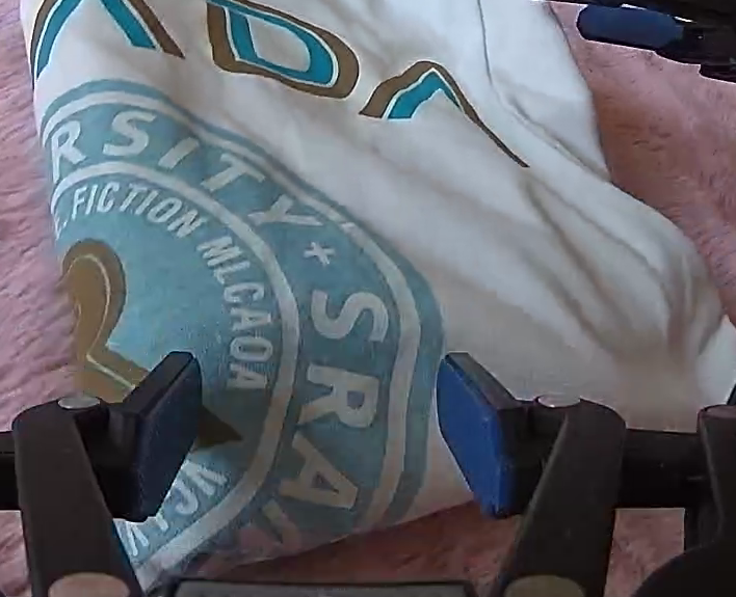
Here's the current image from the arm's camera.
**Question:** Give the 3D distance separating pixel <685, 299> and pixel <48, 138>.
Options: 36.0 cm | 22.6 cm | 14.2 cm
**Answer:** 22.6 cm

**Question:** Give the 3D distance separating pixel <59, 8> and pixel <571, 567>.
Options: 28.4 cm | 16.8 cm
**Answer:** 28.4 cm

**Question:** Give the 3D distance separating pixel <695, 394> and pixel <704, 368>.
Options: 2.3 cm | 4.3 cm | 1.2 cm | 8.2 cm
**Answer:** 1.2 cm

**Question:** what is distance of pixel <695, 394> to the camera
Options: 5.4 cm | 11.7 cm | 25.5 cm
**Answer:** 25.5 cm

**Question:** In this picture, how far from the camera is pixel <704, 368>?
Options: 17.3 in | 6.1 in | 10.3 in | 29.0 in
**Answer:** 10.3 in

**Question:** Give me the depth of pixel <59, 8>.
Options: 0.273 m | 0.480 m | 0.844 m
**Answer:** 0.273 m

